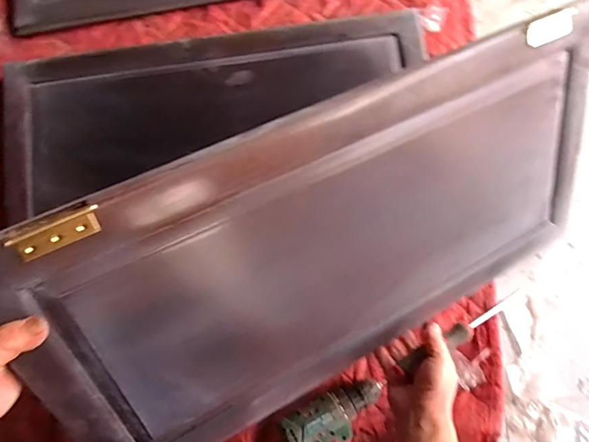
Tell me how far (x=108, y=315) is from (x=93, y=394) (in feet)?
0.29

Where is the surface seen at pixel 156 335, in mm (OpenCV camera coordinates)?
(-135, 112, 409)

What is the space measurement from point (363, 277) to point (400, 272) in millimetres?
57

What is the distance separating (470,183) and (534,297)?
0.27 meters

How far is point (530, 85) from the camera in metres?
0.54

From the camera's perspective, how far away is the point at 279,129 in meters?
0.41

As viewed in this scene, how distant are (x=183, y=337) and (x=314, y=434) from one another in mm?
278

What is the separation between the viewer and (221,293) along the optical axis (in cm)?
43.3

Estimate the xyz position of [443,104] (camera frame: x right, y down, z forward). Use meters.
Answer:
(0.160, -0.124, 0.488)

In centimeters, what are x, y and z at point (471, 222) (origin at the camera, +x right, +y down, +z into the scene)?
(22.9, 0.5, 57.8)

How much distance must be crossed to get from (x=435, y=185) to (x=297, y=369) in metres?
0.28

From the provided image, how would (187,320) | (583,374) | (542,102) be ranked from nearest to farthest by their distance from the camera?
(187,320) → (542,102) → (583,374)

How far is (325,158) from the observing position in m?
0.43

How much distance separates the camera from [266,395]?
1.677 ft

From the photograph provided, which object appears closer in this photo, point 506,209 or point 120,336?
point 120,336

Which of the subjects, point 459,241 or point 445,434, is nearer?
point 445,434

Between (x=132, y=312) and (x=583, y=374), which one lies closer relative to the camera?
(x=132, y=312)

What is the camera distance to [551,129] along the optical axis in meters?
0.58

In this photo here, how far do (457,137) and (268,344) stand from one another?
1.055 ft

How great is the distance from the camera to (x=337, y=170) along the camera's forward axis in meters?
0.45

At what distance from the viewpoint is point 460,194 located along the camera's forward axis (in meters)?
0.56

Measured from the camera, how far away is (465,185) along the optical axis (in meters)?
0.55

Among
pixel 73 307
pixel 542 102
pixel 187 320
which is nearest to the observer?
pixel 73 307
